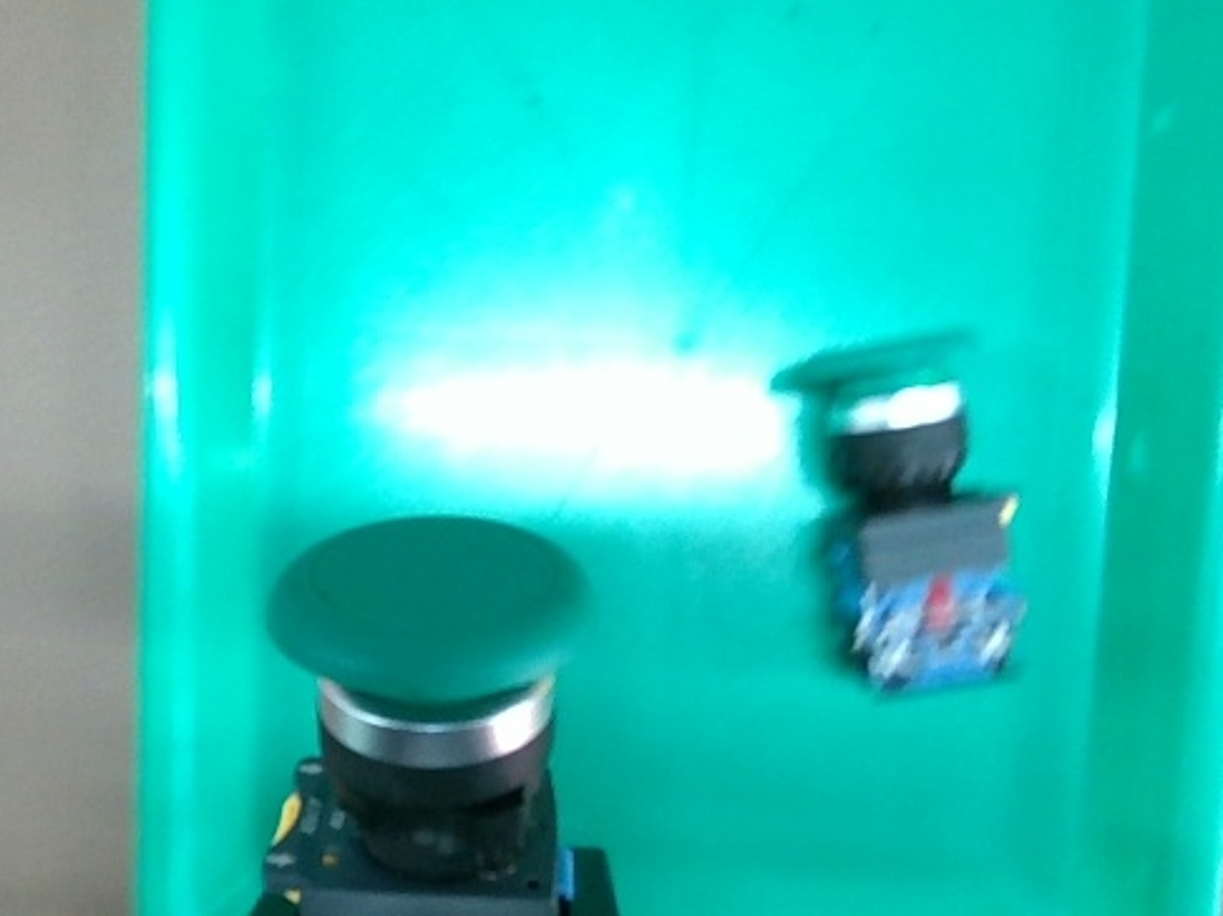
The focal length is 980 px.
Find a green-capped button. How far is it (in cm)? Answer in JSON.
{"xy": [434, 610], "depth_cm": 12.1}
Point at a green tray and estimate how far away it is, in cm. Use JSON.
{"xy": [504, 215], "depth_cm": 24.1}
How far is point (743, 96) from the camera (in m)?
0.237
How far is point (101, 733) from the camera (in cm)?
25.4
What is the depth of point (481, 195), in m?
0.241
